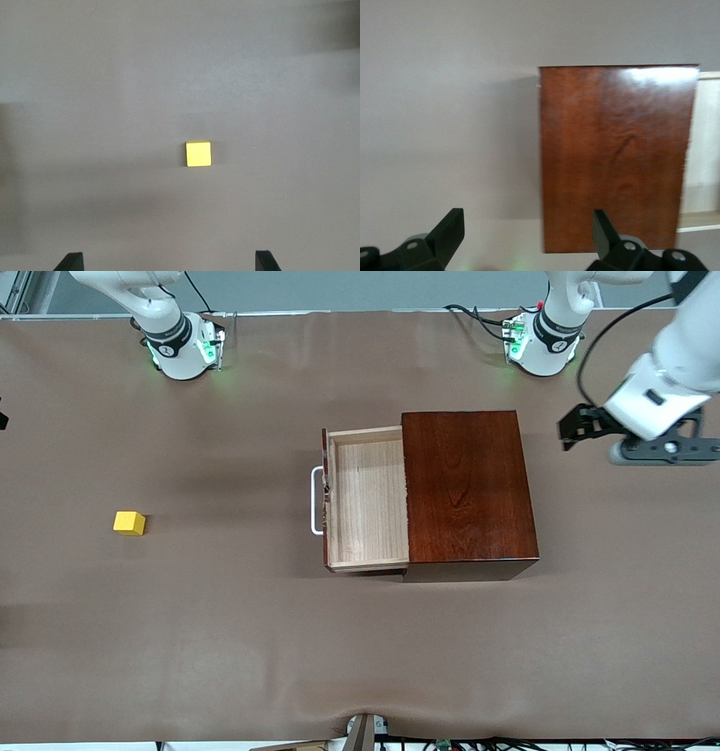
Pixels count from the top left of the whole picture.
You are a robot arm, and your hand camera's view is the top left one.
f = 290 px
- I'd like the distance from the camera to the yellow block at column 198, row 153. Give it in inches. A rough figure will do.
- I'd say 24 inches.
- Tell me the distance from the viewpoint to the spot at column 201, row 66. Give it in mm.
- Maybe 649 millimetres.
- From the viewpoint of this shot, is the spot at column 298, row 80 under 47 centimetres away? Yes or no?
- No
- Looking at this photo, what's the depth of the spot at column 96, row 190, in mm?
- Roughly 677 millimetres from the viewpoint.
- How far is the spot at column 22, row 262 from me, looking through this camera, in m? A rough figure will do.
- I'd estimate 0.69 metres.
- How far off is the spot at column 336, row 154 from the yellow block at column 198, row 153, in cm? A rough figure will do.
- That's roughly 33 centimetres.
